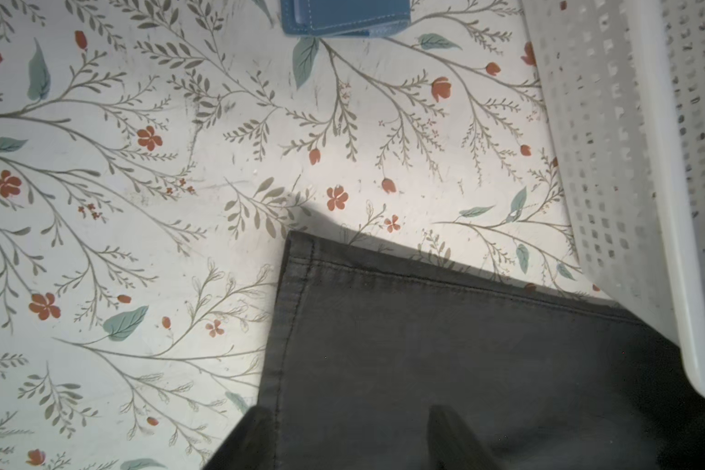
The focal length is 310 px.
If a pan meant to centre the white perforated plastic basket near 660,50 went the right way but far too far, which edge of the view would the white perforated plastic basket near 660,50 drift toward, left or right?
left
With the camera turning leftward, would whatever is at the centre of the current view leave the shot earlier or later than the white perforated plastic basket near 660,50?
later
